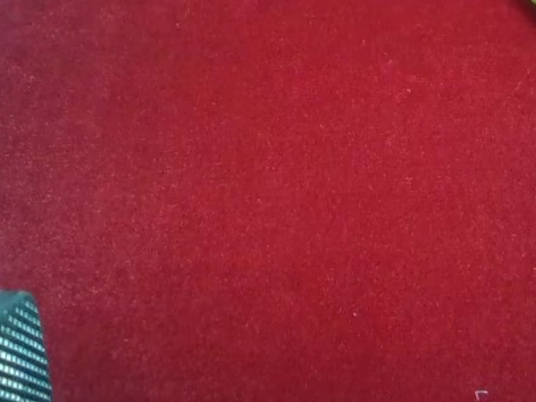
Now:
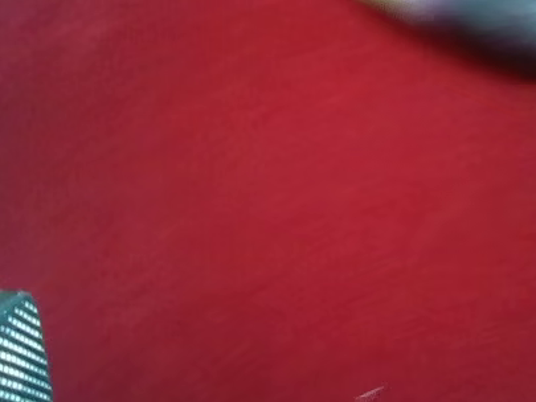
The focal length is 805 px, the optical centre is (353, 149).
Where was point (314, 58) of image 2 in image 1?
[469, 54]
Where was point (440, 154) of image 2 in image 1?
out of view
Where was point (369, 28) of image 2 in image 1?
[530, 34]
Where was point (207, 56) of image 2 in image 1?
[363, 33]
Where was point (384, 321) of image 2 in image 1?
[506, 325]
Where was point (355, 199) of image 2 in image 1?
[492, 197]
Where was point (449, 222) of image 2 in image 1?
out of view
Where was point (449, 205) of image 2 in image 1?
out of view
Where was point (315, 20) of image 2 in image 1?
[476, 17]
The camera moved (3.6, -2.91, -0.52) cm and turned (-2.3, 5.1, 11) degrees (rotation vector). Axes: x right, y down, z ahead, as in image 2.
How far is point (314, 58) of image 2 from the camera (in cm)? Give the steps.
Same point in image 1: (469, 54)
Lens distortion: small
With the camera's turn undone = (469, 54) rotated by (2.3, -5.1, -11) degrees = (374, 9)
Parallax in x = 374 − 314 = 60 px
Pixels from centre = 374 − 353 = 21 px
Depth = (focal length × move right − pixels from centre × move ahead) / parallax = (805 × 3.6 − 21 × (-0.52)) / 60 = (2898 − (-10.92)) / 60 = 2908.92 / 60 = 48.5 cm
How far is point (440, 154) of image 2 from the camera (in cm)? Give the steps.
Same point in image 1: out of view, so can't triangulate
Estimated depth ≈ 44.1 cm
